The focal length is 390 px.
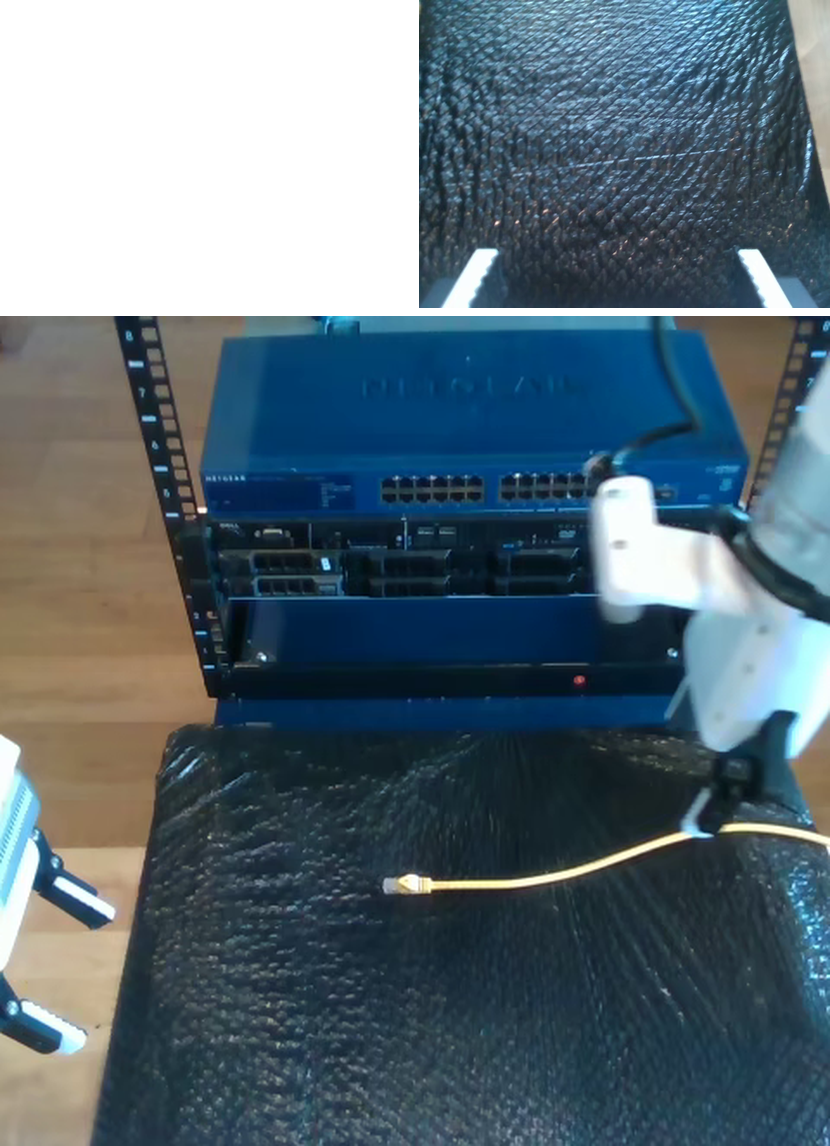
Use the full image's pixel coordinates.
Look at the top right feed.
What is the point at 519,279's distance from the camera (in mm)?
244

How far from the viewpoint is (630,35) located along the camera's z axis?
329 mm

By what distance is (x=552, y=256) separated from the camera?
0.251m

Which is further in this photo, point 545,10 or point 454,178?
point 545,10

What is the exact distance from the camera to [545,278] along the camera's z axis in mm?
247

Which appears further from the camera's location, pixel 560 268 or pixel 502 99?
pixel 502 99

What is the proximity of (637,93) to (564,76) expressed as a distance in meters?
0.058

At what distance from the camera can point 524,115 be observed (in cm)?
28.3

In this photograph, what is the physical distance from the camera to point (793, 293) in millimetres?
111

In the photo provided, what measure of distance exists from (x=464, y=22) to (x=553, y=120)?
0.108 meters

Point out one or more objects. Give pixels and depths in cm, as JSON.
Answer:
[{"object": "black bubble-textured mat", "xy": [612, 142], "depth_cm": 28.7}]

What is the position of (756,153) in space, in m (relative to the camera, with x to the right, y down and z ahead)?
(0.102, -0.003, 0.306)

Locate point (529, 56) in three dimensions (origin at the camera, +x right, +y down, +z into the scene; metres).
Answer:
(-0.074, -0.077, 0.303)

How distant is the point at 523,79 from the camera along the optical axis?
0.967 feet

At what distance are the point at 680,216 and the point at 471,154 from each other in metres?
0.149

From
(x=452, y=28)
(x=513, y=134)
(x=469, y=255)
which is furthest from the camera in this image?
(x=452, y=28)

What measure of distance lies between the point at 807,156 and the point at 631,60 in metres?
0.162

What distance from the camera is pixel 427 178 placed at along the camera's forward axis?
0.844ft
